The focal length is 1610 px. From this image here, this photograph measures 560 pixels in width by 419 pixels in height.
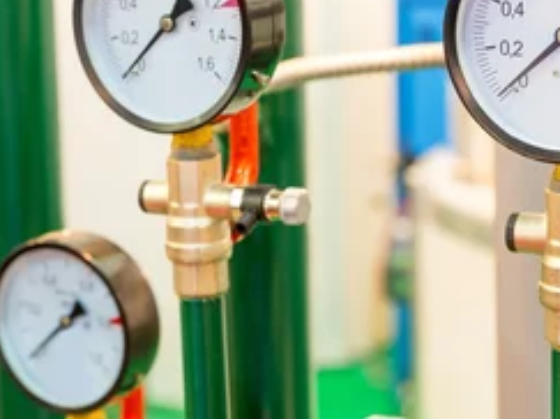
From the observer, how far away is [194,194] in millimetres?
1068

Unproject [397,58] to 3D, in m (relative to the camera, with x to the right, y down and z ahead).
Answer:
(0.09, -0.11, 1.18)

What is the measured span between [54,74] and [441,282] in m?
0.92

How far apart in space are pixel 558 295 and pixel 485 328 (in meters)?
1.16

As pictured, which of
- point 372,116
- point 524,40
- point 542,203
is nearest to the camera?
point 524,40

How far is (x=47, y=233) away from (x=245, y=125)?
0.29 metres

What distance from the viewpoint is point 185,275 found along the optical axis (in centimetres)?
107

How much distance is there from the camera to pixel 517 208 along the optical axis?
1145 mm

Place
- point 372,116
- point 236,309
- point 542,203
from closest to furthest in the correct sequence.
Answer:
1. point 542,203
2. point 236,309
3. point 372,116

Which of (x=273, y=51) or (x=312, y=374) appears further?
(x=312, y=374)

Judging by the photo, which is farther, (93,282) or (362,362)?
(362,362)

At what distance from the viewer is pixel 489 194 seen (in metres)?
2.11

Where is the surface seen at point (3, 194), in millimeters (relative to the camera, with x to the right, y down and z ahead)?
(-236, -13, 1366)

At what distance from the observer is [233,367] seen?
1.35 m

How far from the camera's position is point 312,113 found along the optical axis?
362 centimetres

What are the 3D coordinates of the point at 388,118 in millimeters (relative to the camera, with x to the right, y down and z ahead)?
(248, -209, 3706)

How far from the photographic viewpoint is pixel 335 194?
373cm

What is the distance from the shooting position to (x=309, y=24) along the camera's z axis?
140 inches

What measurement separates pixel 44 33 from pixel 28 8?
0.03 meters

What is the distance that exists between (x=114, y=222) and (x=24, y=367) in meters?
2.22

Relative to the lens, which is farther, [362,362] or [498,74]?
[362,362]

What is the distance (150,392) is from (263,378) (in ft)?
7.21

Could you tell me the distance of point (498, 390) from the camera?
3.87 ft
